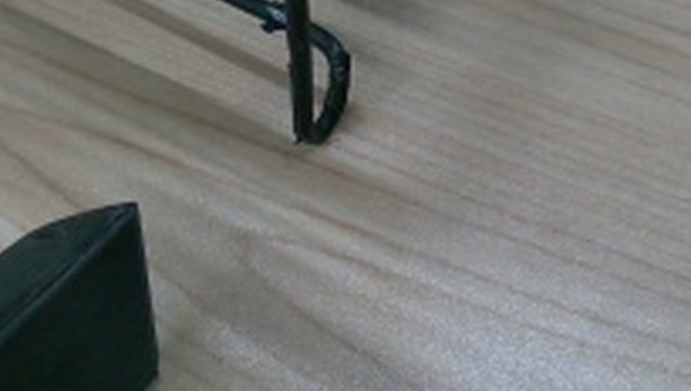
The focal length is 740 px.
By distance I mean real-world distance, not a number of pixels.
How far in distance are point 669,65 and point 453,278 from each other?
49 mm

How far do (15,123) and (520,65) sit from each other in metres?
0.079

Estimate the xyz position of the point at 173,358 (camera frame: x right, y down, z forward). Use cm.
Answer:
(-2.2, 2.2, 10.1)

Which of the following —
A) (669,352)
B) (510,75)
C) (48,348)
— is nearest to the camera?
(48,348)

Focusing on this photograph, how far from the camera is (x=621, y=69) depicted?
111 mm

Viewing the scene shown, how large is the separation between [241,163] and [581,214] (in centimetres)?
5.1

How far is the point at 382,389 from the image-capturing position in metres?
0.095

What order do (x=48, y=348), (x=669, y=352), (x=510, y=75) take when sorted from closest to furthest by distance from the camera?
(x=48, y=348)
(x=669, y=352)
(x=510, y=75)

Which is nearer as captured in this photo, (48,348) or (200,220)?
(48,348)

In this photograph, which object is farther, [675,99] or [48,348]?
[675,99]

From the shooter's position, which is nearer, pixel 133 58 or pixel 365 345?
pixel 365 345

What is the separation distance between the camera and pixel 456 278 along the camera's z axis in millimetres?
100

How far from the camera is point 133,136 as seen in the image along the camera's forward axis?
0.117m

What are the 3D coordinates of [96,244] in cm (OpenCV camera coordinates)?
(-2.4, 0.5, 7.5)

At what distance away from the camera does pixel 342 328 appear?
100 mm

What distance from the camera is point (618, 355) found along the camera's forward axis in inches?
3.65

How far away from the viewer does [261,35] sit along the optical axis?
0.400ft

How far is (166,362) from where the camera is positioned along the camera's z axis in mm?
101

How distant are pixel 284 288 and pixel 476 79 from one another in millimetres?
44

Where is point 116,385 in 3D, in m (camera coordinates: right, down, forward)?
(-0.023, 0.020, 0.079)

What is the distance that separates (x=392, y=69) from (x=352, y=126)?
12 millimetres

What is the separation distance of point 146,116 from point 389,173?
39 mm

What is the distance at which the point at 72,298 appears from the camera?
0.231 ft
